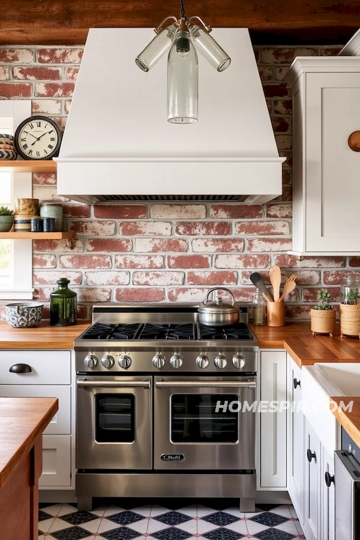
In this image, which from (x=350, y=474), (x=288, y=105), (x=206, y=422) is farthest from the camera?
(x=288, y=105)

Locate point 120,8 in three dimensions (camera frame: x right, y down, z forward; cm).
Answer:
(-32, -141, 295)

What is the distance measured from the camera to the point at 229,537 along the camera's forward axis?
2473mm

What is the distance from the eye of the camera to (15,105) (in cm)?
324

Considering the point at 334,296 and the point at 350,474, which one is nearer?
the point at 350,474

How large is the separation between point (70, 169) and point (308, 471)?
175cm

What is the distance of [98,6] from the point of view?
9.68 feet

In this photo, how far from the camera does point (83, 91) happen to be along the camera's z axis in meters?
2.82

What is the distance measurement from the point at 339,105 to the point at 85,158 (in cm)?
133

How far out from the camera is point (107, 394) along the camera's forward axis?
268 cm

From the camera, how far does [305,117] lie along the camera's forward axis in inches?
112

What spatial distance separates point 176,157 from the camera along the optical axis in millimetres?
2684

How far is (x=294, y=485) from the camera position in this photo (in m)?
2.60

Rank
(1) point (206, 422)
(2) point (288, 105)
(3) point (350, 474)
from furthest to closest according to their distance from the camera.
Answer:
1. (2) point (288, 105)
2. (1) point (206, 422)
3. (3) point (350, 474)

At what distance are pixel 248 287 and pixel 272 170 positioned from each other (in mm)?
848

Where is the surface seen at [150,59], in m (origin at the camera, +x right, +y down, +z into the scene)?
(-0.07, -0.49, 1.28)

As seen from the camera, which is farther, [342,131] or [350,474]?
[342,131]

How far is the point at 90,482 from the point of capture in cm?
268

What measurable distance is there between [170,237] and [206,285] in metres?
0.36

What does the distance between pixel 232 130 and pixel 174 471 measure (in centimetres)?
172

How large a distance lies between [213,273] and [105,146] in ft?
3.30

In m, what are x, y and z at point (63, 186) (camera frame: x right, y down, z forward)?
(-0.57, -0.41, 2.68)
